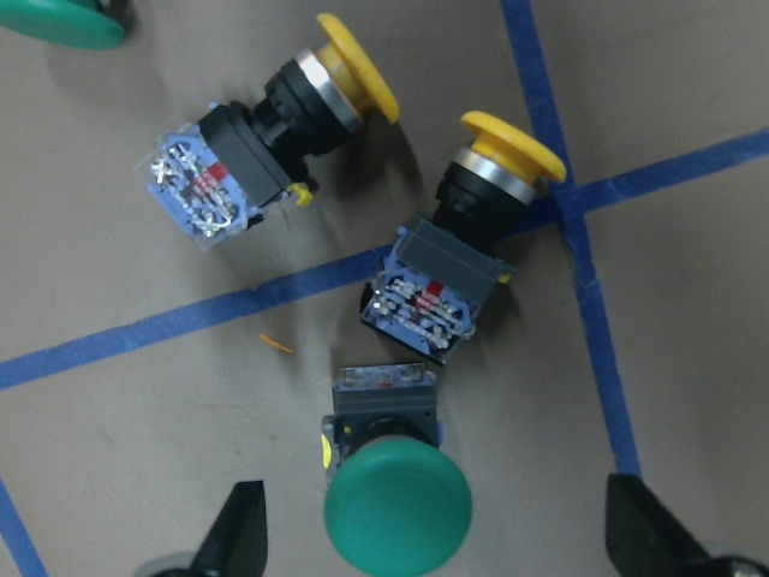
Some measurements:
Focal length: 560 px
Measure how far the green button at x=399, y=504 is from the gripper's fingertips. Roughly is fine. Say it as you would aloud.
Two centimetres.
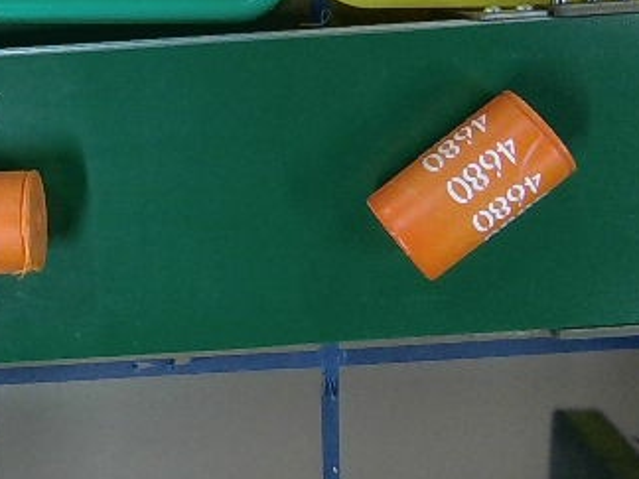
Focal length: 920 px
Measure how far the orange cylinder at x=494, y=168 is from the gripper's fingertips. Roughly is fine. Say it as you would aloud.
Twenty-seven centimetres.
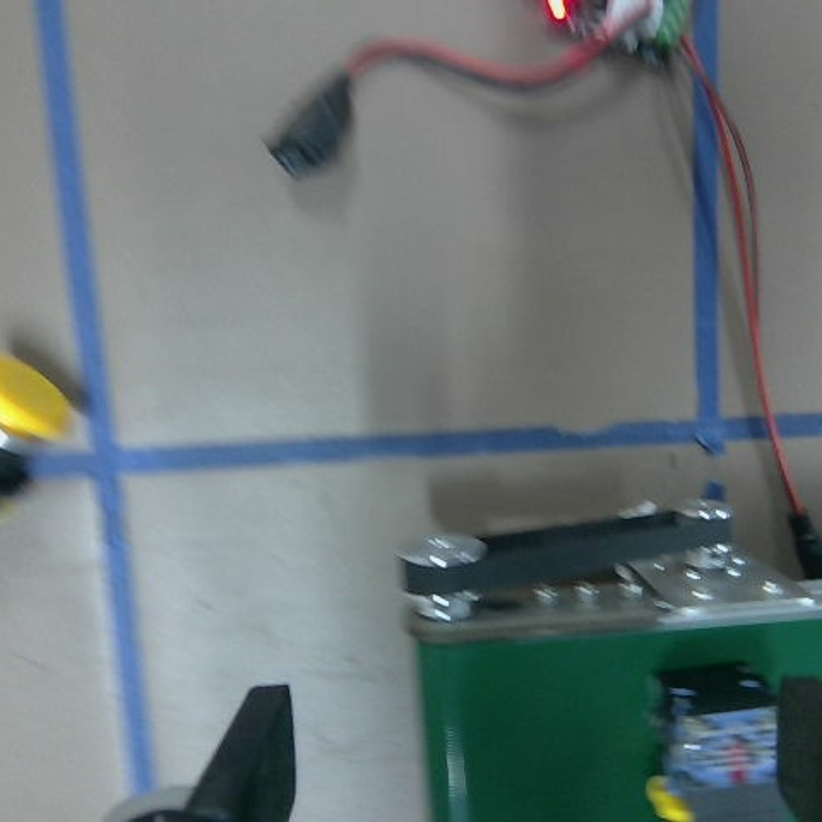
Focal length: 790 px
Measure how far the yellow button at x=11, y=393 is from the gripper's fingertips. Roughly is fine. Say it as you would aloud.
Twenty-one centimetres.
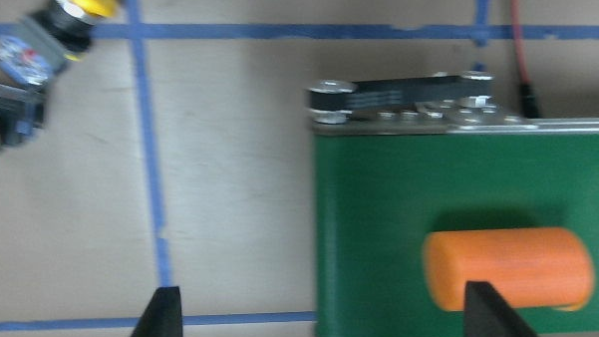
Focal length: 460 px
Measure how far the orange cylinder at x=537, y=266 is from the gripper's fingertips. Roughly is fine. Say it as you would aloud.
Seventeen centimetres.
